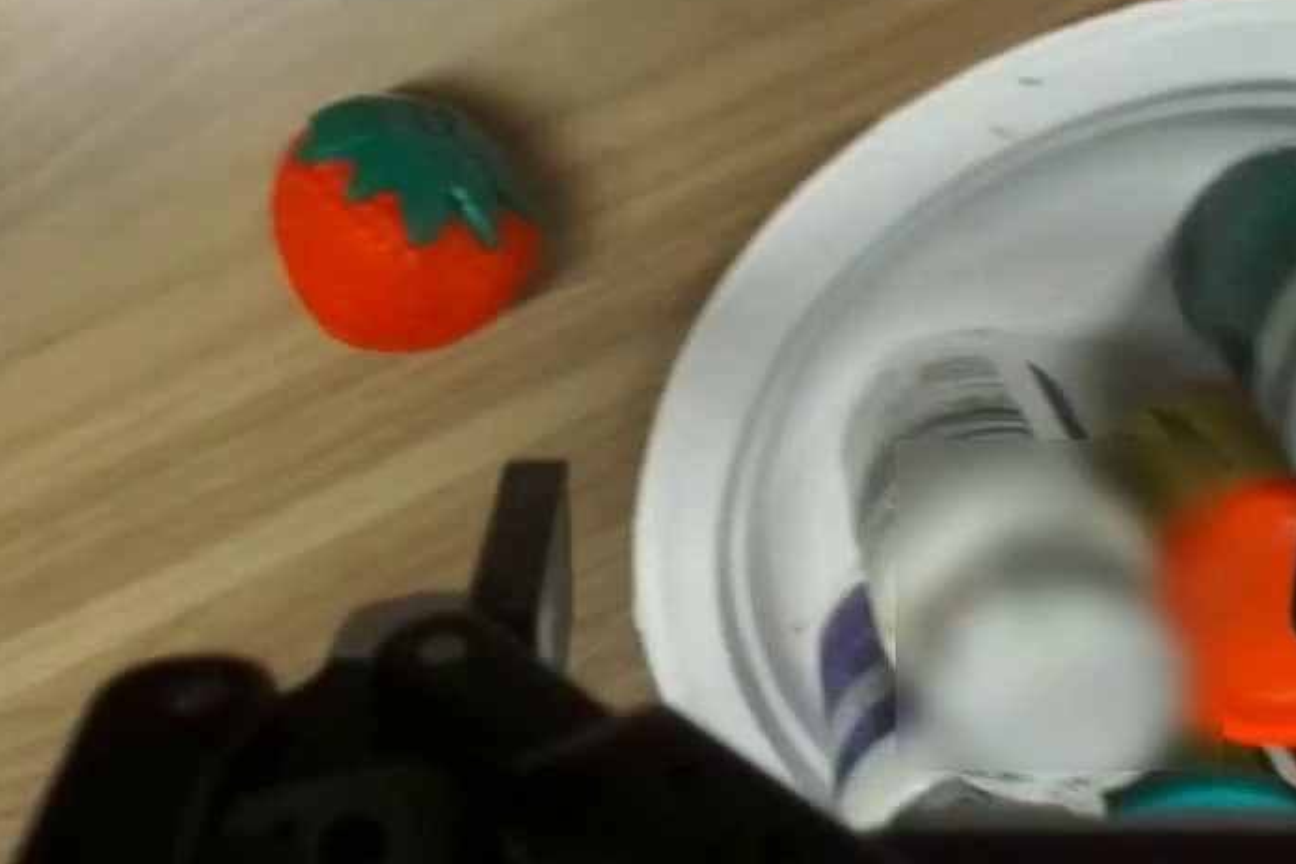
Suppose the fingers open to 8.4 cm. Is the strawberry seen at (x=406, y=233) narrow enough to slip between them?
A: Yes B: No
A

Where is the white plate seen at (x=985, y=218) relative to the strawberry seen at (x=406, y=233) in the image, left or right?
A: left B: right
B

